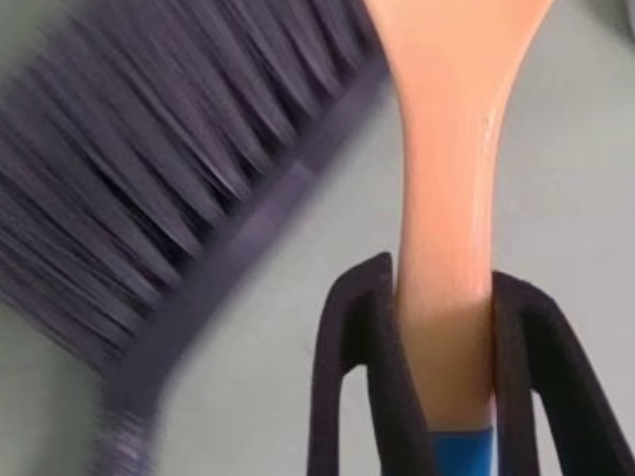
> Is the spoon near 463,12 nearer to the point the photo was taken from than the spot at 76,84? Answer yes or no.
Yes
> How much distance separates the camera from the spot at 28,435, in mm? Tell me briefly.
From where the picture was taken, the spot at 28,435 is about 252 millimetres away.
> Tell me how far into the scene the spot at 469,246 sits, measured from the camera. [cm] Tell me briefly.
The distance from the camera to the spot at 469,246 is 11.3 centimetres.
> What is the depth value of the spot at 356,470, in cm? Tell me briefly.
The distance from the camera to the spot at 356,470 is 26.3 centimetres.
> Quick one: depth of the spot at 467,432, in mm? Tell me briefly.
The spot at 467,432 sits 114 millimetres from the camera.
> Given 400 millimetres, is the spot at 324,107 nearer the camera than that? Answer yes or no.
Yes
